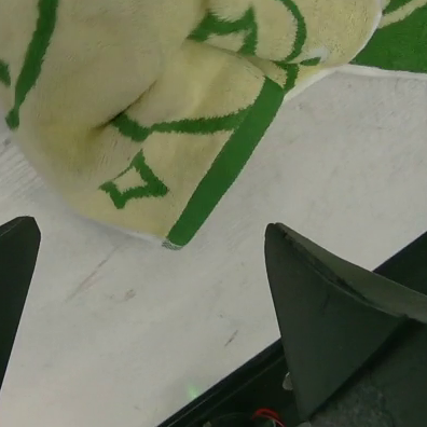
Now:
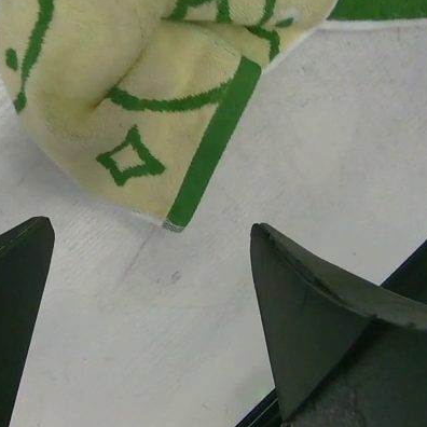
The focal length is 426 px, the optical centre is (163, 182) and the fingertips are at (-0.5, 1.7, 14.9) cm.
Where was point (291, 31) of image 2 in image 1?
[313, 69]
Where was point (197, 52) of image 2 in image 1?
[215, 71]
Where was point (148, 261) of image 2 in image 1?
[104, 279]
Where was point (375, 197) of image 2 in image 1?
[334, 235]
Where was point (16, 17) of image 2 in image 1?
[10, 22]
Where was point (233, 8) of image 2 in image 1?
[261, 42]
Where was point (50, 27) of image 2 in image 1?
[51, 39]
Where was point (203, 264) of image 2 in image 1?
[159, 285]
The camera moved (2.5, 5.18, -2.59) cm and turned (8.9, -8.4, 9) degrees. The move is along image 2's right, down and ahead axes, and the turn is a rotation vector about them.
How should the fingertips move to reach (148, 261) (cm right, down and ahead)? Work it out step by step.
Match in image 1: (104, 279)
Lens distortion: small
With the camera's turn undone = (104, 279) rotated by (-8.9, 8.4, -9) degrees = (187, 354)
Disparity in y = 354 − 261 = 93 px
Pixels from centre = 354 − 182 = 172 px
Depth = (focal length × move down − pixels from centre × move ahead) ÷ disparity = (426 × 5.18 − 172 × (-2.59)) ÷ 93 = (2206.68 − (-445.48)) ÷ 93 = 2652.16 ÷ 93 = 28.5 cm
Right of the camera = (x − centre x) × depth ÷ focal length = (148 − 163) × 28.5 ÷ 426 = -1.0 cm
Down from the camera = (y − centre y) × depth ÷ focal length = (261 − 182) × 28.5 ÷ 426 = 5.3 cm
Offset = (right, down, depth) − fingertips = (-1.0, 5.3, 28.5) − (-0.5, 1.7, 14.9) = (-0.5, 3.6, 13.6) cm
Is that point where the fingertips would close? no
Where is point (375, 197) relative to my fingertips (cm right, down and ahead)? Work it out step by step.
Match in image 1: (334, 235)
Lens distortion: small
With the camera's turn undone = (334, 235) rotated by (-8.9, 8.4, -9) degrees = (430, 275)
Disparity in y = 275 − 197 = 78 px
Pixels from centre = 275 − 182 = 93 px
Depth = (focal length × move down − pixels from centre × move ahead) ÷ disparity = (426 × 5.18 − 93 × (-2.59)) ÷ 78 = (2206.68 − (-240.87)) ÷ 78 = 2447.55 ÷ 78 = 31.4 cm
Right of the camera ≈ 15.8 cm
Down from the camera ≈ 1.1 cm
Offset = (right, down, depth) − fingertips = (15.8, 1.1, 31.4) − (-0.5, 1.7, 14.9) = (16.3, -0.6, 16.5) cm
Is that point where the fingertips would close? no
